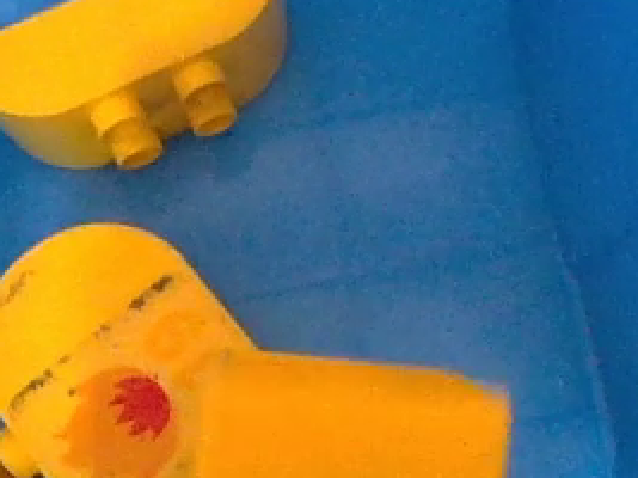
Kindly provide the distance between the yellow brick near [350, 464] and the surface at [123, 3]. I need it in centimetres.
10.9 centimetres

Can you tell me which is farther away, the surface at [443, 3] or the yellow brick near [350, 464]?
The surface at [443, 3]

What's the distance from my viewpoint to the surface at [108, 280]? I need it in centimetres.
15.4 centimetres

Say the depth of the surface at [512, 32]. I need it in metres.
0.191 metres

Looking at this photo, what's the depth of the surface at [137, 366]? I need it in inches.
5.9 inches

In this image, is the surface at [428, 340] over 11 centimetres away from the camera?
Yes

